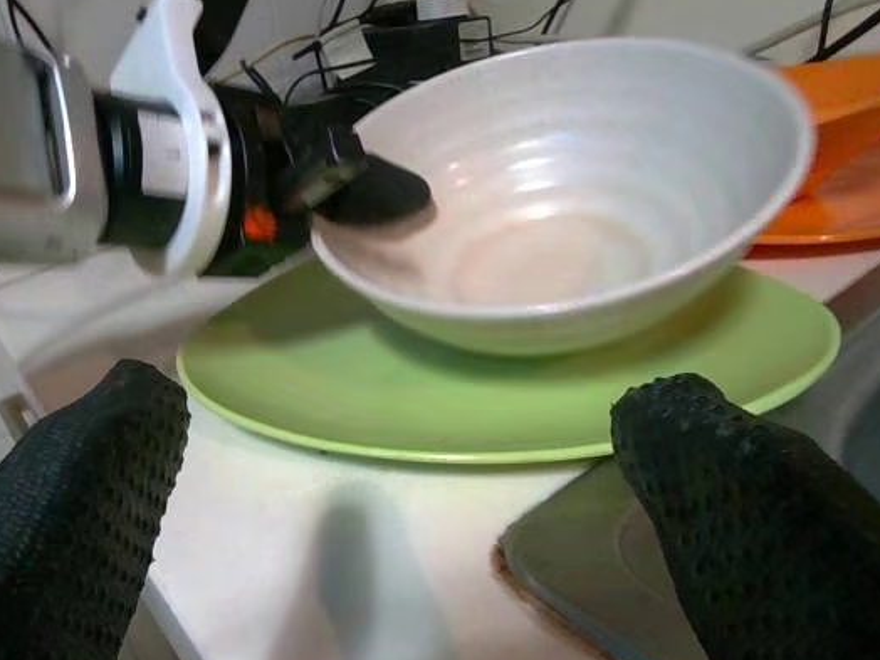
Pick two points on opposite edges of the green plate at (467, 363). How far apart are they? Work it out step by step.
Real size ~ 21.4 cm
Endpoints: (178, 360), (826, 368)
Apparent size = sqrt((826 - 178)**2 + (368 - 360)**2) = 648 px
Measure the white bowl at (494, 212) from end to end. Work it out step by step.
Real size ~ 15.5 cm
Endpoints: (317, 253), (811, 139)
Apparent size = sqrt((811 - 317)**2 + (253 - 139)**2) = 507 px
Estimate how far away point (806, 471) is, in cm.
6.8
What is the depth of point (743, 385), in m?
0.199
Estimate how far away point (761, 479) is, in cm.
7.0
